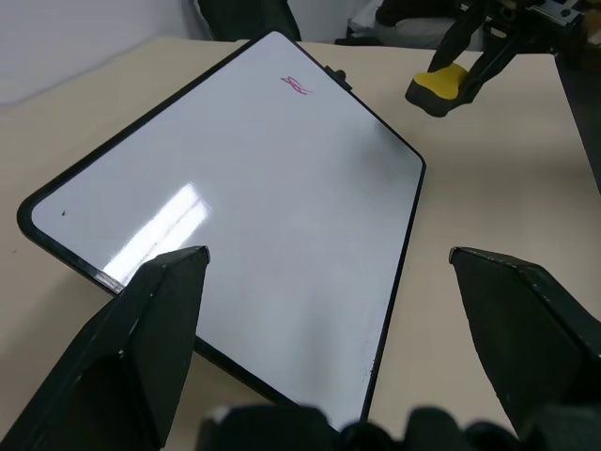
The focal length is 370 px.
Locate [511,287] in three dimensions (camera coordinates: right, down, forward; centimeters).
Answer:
(4.4, 1.2, 7.6)

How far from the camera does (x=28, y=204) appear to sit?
16.6 centimetres

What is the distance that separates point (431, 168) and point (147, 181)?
0.287 metres

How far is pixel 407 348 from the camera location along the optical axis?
23.9cm

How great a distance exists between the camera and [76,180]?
0.181 m

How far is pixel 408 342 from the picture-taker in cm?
24.2

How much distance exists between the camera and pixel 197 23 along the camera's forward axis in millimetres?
943

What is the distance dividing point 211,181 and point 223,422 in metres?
0.190

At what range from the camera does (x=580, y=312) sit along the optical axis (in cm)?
6.5

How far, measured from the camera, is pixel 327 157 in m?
0.296

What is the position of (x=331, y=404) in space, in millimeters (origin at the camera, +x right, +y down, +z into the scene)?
(16, 95, 197)

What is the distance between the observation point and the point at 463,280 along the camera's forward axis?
0.098 meters

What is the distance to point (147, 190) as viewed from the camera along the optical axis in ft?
0.655

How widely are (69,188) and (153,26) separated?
0.803 metres

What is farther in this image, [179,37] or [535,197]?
[179,37]

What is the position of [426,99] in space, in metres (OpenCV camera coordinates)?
(0.099, -0.102, 0.287)

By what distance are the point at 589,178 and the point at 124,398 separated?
43.6cm

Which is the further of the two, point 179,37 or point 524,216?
point 179,37

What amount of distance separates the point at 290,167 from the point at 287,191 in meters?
0.023

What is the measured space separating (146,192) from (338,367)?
0.477 feet

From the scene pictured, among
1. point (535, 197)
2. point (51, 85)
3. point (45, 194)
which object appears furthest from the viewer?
point (51, 85)

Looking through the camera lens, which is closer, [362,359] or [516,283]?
[516,283]

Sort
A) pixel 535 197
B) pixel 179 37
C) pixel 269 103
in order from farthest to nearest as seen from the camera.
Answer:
pixel 179 37 → pixel 535 197 → pixel 269 103
